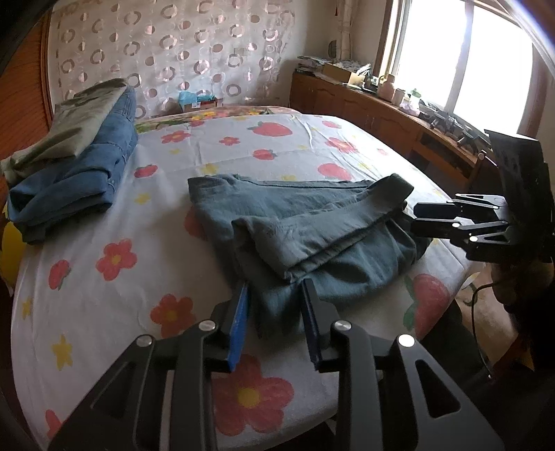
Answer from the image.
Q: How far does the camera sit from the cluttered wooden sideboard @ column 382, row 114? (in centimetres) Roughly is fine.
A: 119 cm
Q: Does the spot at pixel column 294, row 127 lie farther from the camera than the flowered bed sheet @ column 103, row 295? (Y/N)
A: Y
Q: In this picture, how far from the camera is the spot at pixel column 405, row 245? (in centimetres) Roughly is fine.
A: 18 cm
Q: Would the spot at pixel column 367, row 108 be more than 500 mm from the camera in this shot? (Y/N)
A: Y
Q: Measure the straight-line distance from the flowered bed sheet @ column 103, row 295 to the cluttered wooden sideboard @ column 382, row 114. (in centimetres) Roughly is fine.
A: 163 cm
